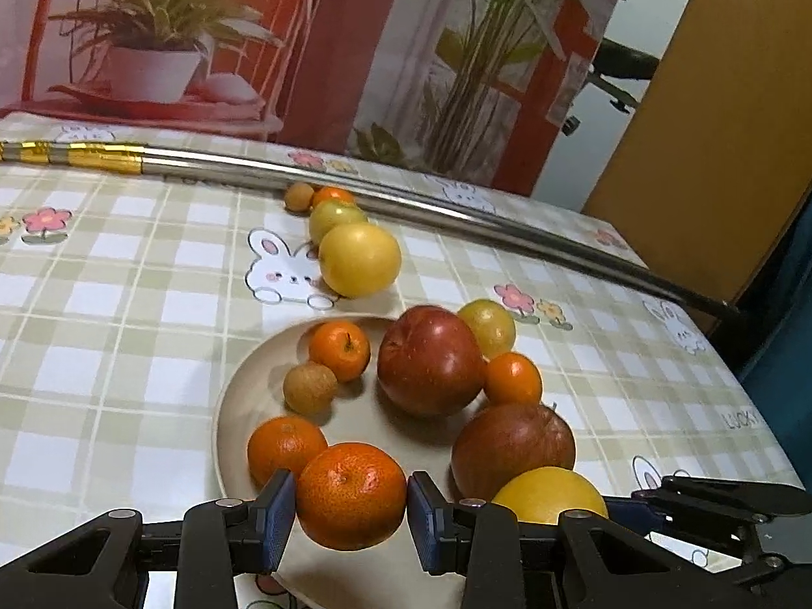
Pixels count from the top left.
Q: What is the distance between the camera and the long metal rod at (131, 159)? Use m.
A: ~0.392 m
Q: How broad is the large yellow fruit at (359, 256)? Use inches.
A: ~2.3 in
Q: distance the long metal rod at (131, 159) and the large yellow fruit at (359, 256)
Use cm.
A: ~25.0 cm
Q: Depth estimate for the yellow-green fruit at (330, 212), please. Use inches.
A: ~14.3 in
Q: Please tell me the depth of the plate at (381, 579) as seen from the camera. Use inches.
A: ~8.1 in
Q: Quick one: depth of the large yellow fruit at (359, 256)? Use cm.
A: ~32.4 cm
